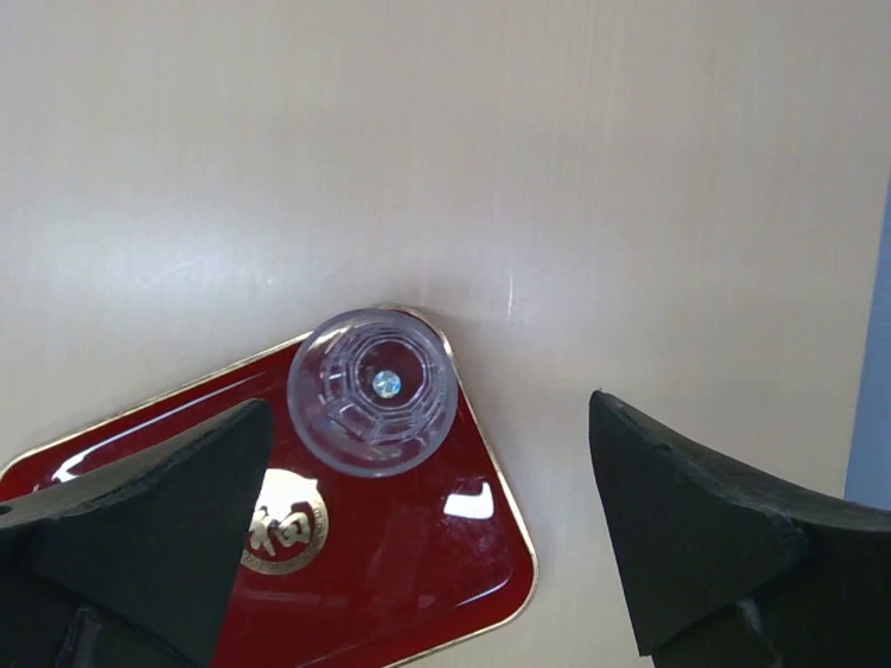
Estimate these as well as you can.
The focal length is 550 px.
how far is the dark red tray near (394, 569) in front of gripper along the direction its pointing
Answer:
0.009 meters.
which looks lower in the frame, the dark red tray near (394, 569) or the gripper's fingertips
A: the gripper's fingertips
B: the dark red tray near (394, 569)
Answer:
B
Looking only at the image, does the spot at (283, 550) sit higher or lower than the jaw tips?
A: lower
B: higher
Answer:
A
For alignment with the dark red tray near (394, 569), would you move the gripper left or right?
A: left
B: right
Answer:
A
